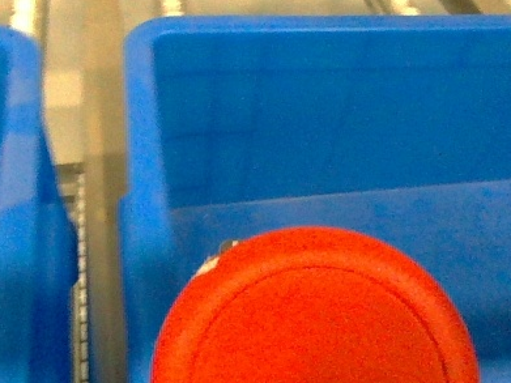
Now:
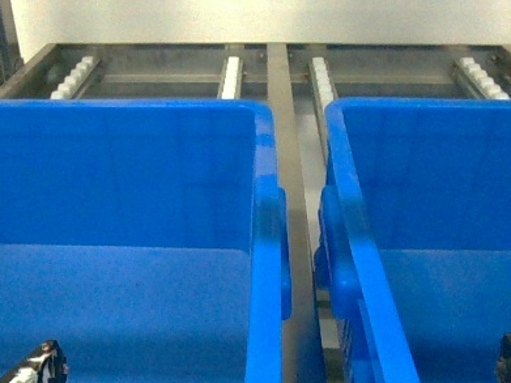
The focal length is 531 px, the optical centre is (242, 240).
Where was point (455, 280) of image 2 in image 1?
hidden
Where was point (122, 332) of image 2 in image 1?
out of view
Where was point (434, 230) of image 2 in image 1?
[291, 178]
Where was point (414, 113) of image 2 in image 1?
[258, 40]
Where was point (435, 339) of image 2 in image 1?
hidden
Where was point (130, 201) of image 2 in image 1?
out of view
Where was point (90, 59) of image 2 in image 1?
out of view
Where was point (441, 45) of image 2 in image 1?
out of view
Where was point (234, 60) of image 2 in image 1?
out of view
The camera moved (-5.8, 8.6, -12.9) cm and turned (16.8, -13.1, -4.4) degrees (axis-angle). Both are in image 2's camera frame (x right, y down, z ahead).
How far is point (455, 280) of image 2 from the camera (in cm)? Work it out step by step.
Match in image 1: hidden, so can't triangulate
Depth by eye ≈ 49.9 cm
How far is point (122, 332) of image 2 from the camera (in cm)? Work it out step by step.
Match in image 1: out of view, so can't triangulate
Depth by eye ≈ 45.3 cm
